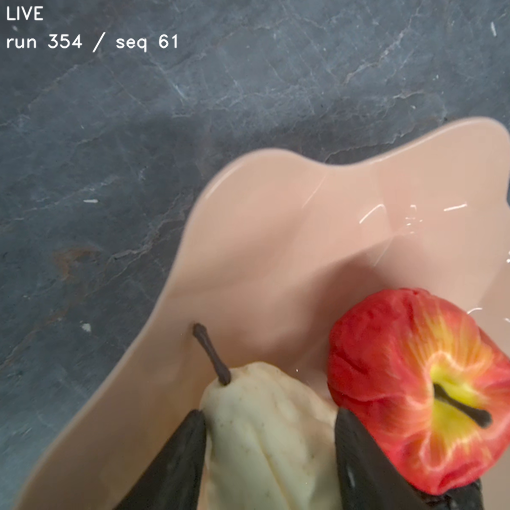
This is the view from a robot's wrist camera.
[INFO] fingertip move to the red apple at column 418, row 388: Right: 2 inches / up: 0 inches / forward: 0 inches
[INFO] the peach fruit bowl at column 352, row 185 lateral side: Right
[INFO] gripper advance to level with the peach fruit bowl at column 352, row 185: 2 inches
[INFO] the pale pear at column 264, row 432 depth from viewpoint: 3 inches
